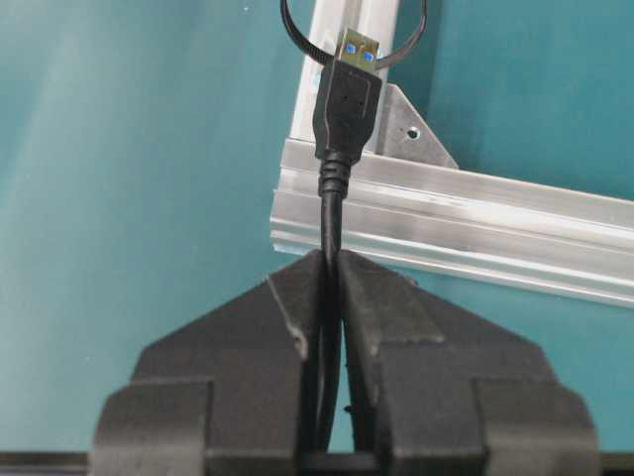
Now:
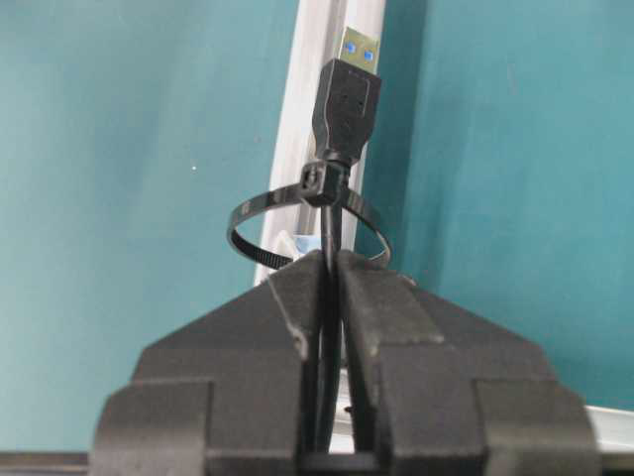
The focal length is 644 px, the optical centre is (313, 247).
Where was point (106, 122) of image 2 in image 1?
out of view
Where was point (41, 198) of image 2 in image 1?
[111, 30]
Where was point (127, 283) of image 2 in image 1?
[185, 101]
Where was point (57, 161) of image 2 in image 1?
out of view
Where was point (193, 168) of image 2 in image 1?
[246, 9]
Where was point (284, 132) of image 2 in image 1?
out of view
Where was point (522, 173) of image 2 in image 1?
[546, 23]
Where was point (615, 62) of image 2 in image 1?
out of view
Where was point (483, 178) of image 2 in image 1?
[510, 26]
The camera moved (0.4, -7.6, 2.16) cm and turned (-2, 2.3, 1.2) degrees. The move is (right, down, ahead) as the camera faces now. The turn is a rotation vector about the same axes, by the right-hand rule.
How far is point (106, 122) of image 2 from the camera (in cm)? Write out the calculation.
Same point in image 1: out of view, so can't triangulate
Depth: about 23.6 cm
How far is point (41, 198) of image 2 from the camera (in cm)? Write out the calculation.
Same point in image 1: (111, 30)
Lens distortion: small
Without the rotation = (111, 30) rotated by (2, -2.3, -1.2) degrees = (75, 6)
Shift in y = 6 - 198 = -192 px
Pixels from centre = 6 - 247 = -241 px
Depth = (focal length * move down - pixels from centre * move ahead) / shift = (644 * (-7.6) - (-241) * 2.16) / (-192) = (-4894.4 - (-520.56)) / (-192) = -4373.84 / (-192) = 22.8 cm
